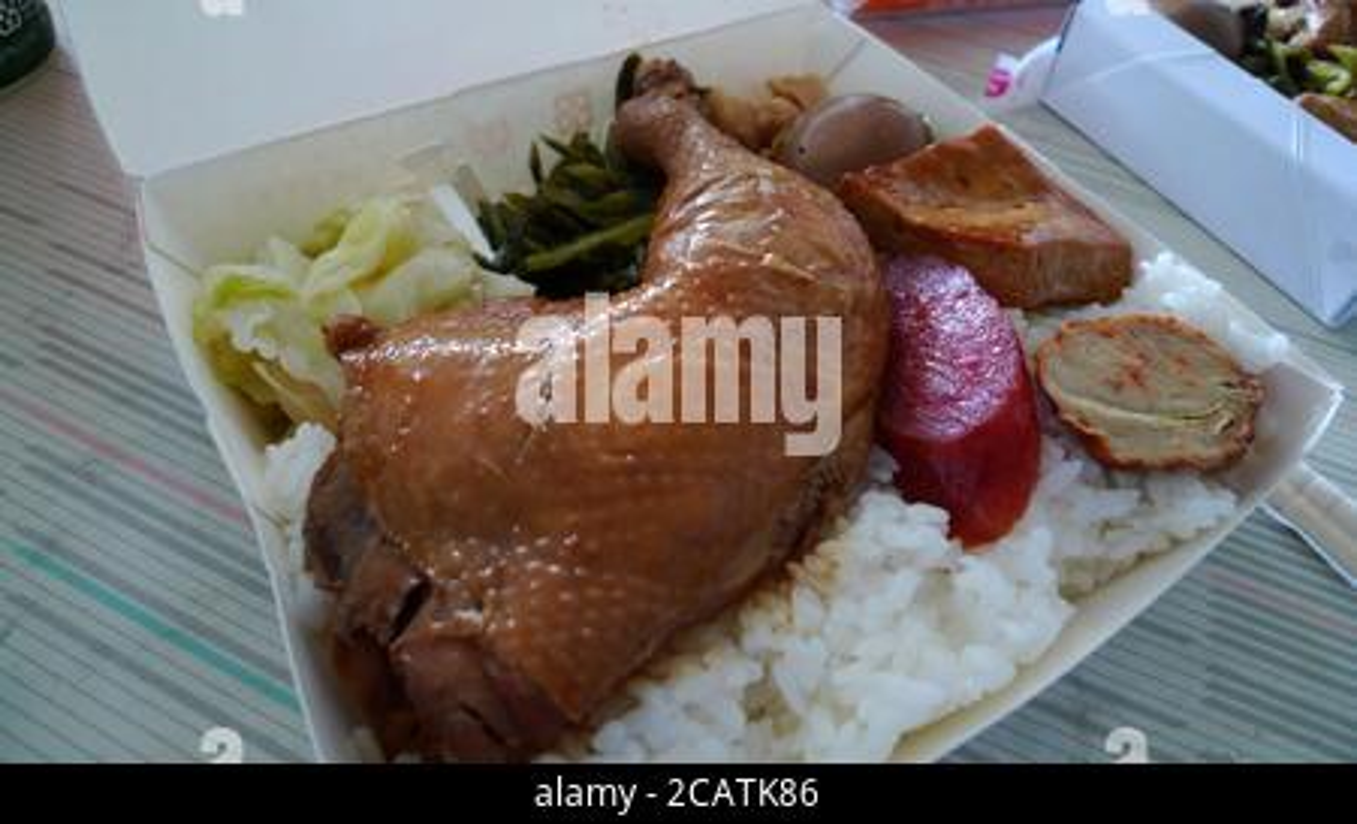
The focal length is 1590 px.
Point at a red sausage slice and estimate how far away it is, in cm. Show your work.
Position in the image: (957, 399)
Endpoints: (927, 258), (987, 541)
Size in the image = √((987 − 927)² + (541 − 258)²) = 289 px
Actual size ≈ 6.0 cm
Depth = focal length × actual size ÷ size in the image = 1590 × 6.0 ÷ 289 = 33.0 cm
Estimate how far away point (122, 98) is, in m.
0.381
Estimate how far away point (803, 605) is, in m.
0.306
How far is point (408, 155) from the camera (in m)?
0.404
